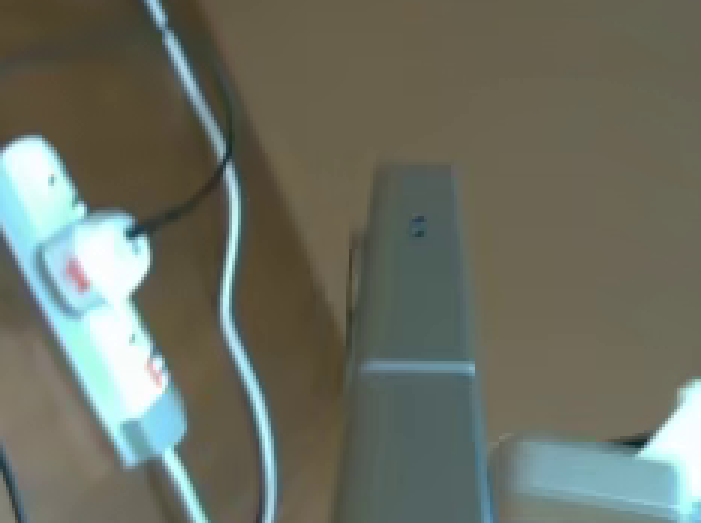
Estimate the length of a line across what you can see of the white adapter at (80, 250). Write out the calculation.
True size ≈ 20.2 cm
Endpoints: (24, 140), (177, 440)
Size in pixels = √((177 − 24)² + (440 − 140)²) = 337 px
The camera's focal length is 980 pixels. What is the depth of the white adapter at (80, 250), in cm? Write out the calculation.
Depth = focal length × true size ÷ size in pixels = 980 × 20.2 ÷ 337 = 58.7 cm
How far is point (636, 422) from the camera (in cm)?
96.6
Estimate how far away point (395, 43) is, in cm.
92.3
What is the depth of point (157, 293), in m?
0.69
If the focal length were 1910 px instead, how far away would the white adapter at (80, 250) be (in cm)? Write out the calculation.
Depth = focal length × true size ÷ size in pixels = 1910 × 20.2 ÷ 337 = 114.5 cm
